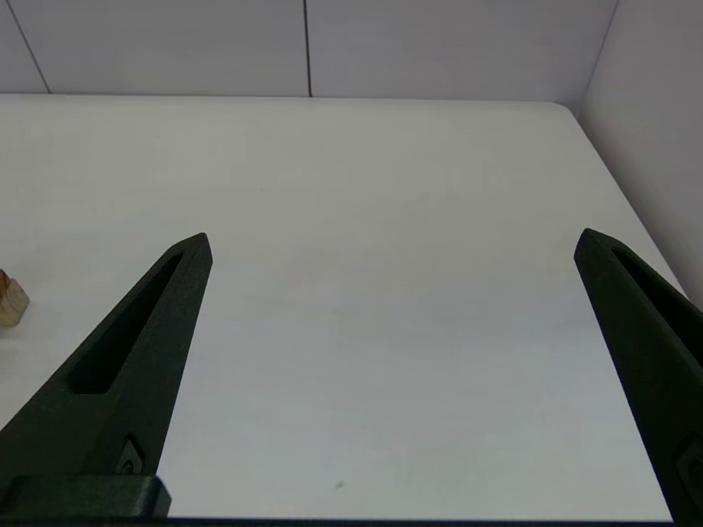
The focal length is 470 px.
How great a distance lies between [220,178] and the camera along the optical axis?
1.768ft

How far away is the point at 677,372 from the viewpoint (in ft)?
0.269

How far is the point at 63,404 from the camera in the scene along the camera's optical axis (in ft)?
0.237

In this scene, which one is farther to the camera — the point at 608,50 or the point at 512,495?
the point at 608,50

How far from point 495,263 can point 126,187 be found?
0.404m

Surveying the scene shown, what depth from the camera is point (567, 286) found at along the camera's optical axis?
42.7 cm

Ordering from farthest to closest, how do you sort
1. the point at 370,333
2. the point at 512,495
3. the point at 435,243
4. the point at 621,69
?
the point at 621,69, the point at 435,243, the point at 370,333, the point at 512,495

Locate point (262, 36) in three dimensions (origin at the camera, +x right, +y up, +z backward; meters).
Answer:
(-0.117, 0.297, -0.617)

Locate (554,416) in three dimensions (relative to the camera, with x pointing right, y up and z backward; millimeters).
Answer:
(142, -107, -331)

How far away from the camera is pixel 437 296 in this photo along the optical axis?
41.4 centimetres

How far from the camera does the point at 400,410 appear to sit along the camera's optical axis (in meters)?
0.332

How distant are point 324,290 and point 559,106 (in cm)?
47.9

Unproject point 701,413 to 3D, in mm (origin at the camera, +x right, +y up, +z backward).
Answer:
(56, -24, -76)

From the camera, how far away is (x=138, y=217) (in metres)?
0.488

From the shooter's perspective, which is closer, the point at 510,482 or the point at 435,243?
the point at 510,482

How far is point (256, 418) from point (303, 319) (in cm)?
9.3

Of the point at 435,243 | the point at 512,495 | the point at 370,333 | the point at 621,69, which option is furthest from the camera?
the point at 621,69

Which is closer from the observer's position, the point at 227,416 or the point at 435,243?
the point at 227,416

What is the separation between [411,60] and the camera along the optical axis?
24.74 inches

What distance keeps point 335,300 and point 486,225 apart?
0.605 feet

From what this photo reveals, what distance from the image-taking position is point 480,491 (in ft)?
0.956

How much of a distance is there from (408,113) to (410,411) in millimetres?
454

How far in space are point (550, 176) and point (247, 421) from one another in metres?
0.433
